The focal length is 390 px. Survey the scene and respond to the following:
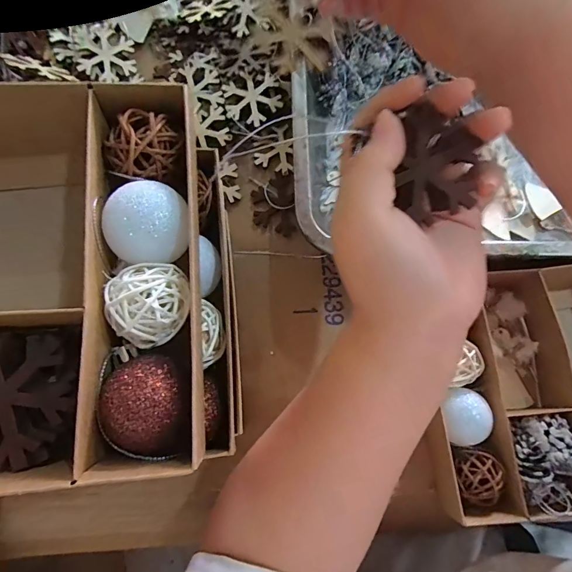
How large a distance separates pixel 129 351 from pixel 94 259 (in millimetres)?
41

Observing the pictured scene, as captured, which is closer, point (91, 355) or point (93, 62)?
point (91, 355)

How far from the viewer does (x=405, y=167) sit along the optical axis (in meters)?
0.177

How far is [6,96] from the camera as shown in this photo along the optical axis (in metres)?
0.176

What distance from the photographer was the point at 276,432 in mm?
225

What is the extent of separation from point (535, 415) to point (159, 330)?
25.5 centimetres

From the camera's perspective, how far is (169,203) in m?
0.168

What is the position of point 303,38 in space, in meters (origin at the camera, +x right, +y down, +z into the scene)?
(0.011, -0.156, 0.248)

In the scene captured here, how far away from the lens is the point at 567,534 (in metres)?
0.352

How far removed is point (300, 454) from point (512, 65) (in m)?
0.215

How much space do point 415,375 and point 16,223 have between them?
20.7 cm

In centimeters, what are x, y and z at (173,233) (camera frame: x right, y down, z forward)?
(-4.8, -2.2, 16.9)

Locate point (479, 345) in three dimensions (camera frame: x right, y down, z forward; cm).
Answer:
(14.0, 4.3, 28.3)

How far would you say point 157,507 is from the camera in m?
0.280

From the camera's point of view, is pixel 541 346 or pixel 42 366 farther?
pixel 541 346

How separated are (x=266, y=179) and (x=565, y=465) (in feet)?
0.996

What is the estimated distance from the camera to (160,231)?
166 millimetres

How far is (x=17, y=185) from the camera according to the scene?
201 mm

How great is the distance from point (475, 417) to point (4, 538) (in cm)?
34.0

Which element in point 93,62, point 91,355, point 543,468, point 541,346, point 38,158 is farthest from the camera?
point 93,62

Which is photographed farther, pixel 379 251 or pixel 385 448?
pixel 385 448

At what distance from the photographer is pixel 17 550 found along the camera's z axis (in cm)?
28.0

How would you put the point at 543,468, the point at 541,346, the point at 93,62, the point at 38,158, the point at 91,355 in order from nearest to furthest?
1. the point at 91,355
2. the point at 38,158
3. the point at 543,468
4. the point at 541,346
5. the point at 93,62
